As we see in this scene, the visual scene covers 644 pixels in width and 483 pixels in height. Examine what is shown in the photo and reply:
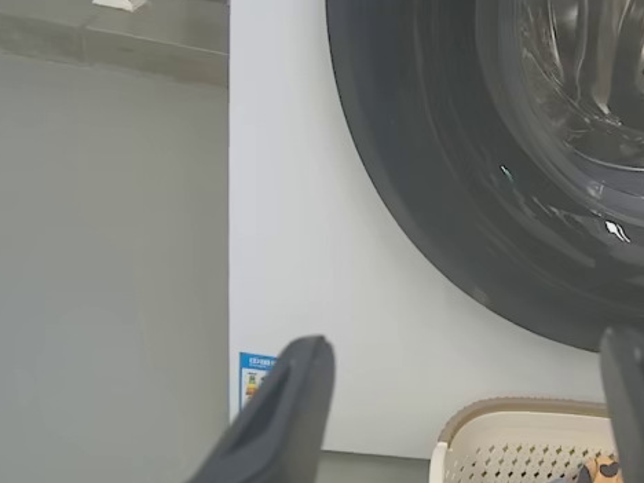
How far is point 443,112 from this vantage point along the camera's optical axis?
1.337ft

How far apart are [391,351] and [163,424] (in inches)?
9.22

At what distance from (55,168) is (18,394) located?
389 mm

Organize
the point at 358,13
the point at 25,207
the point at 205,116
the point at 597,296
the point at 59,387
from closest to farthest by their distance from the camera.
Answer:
the point at 358,13, the point at 597,296, the point at 59,387, the point at 25,207, the point at 205,116

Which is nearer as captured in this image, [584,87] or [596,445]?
[584,87]

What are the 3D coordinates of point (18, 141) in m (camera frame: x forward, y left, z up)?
(1.021, 0.397, 0.133)

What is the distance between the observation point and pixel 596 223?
17.47 inches

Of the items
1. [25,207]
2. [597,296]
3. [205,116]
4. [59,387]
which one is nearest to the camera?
[597,296]

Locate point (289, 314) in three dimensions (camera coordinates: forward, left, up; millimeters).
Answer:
(527, 22, -56)

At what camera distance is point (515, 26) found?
1.309ft

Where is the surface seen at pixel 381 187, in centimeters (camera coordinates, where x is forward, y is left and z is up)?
(42.9, -3.7, 3.2)

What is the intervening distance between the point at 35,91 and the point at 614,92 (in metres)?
0.952

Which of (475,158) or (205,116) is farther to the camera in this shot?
(205,116)

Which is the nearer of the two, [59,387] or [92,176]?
[59,387]

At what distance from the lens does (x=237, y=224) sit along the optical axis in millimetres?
490

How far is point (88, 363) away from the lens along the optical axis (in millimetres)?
705

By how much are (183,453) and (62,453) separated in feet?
0.311

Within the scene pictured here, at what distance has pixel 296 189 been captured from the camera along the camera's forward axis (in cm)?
46.7

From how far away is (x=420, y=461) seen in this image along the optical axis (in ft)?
2.079

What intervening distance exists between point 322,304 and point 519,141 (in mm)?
190

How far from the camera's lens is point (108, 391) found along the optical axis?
0.679 m

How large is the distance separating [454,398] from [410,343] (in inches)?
2.87

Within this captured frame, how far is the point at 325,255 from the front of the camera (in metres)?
0.494
